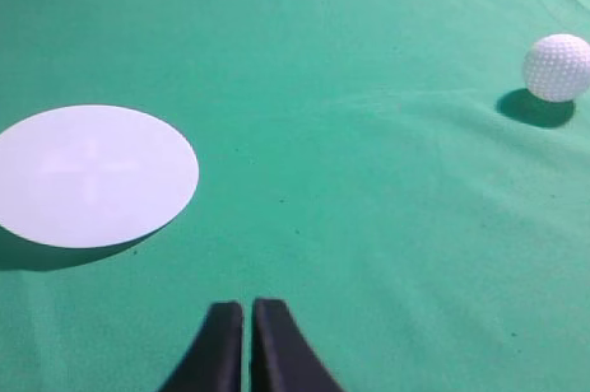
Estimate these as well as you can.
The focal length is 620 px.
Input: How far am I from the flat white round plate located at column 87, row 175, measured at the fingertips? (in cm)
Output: 23.7 centimetres
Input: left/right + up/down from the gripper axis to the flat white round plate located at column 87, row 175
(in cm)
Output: 8.5 centimetres left; 4.5 centimetres down
